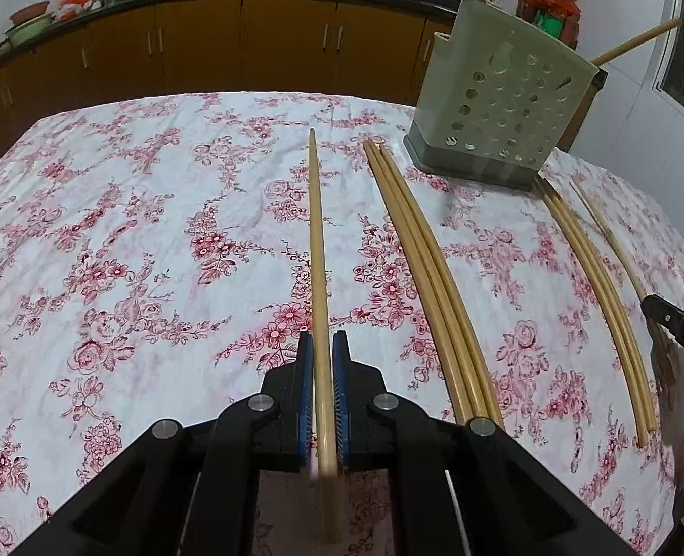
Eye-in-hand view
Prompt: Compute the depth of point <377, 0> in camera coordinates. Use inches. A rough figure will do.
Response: Depth: 34 inches.

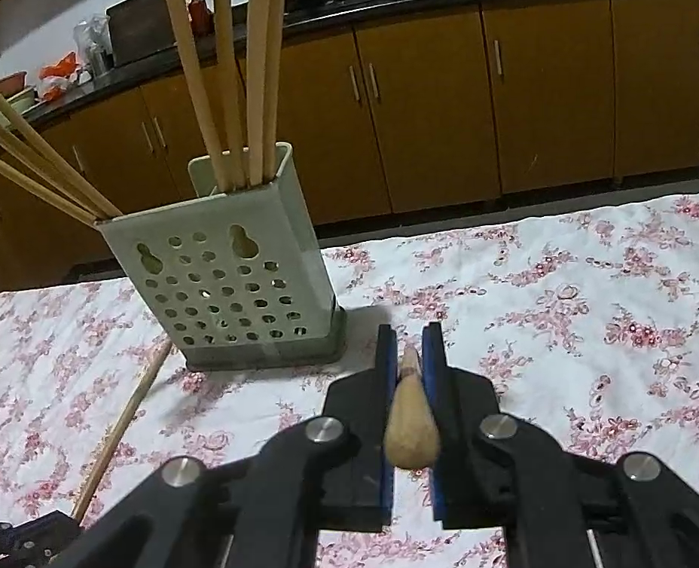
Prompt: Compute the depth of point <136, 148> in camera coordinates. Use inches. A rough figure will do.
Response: Depth: 60 inches.

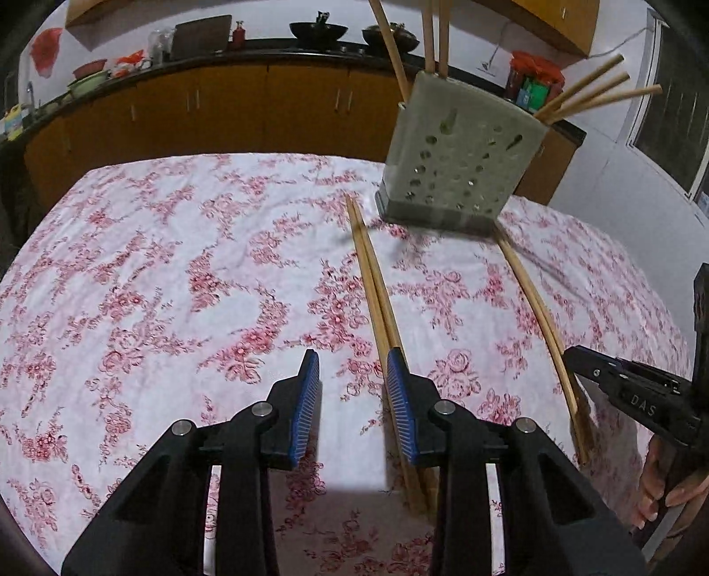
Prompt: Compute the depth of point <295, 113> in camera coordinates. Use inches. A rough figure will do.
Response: Depth: 44 inches.

